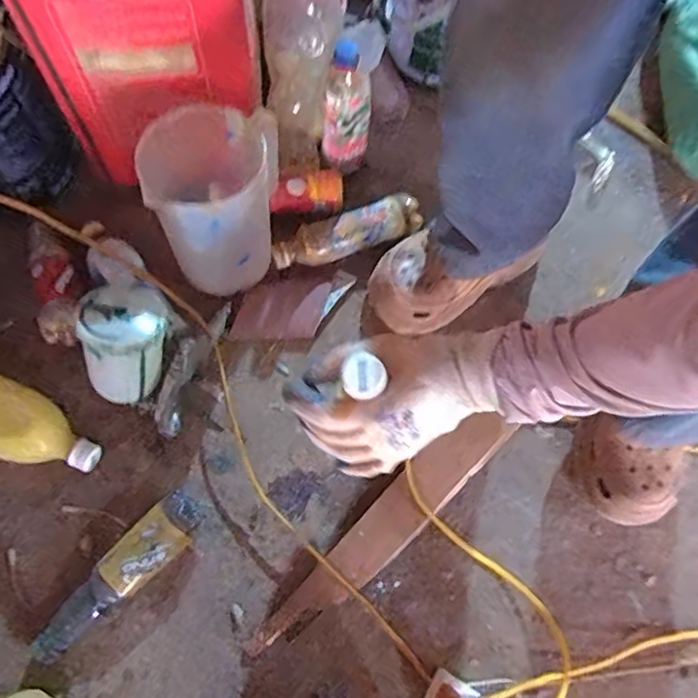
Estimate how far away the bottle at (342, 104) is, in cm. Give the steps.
Endpoints: (353, 41), (340, 171)
Physical size ≈ 17.2 cm
Apparent size = √((353 − 340)² + (171 − 41)²) = 131 px
Focal length ≈ 580 px
Depth = focal length × physical size / apparent size = 580 × 17.2 / 131 = 76.2 cm
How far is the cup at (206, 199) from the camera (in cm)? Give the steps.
Endpoints: (205, 104), (206, 294)
Physical size ≈ 23.1 cm
Apparent size = √((206 − 205)² + (294 − 104)²) = 190 px
Depth = focal length × physical size / apparent size = 580 × 23.1 / 190 = 70.5 cm
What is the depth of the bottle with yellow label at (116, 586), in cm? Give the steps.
Endpoints: (31, 657), (177, 526)
Physical size ≈ 20.7 cm
Apparent size = √((177 − 31)² + (657 − 526)²) = 196 px
Depth = focal length × physical size / apparent size = 580 × 20.7 / 196 = 61.3 cm
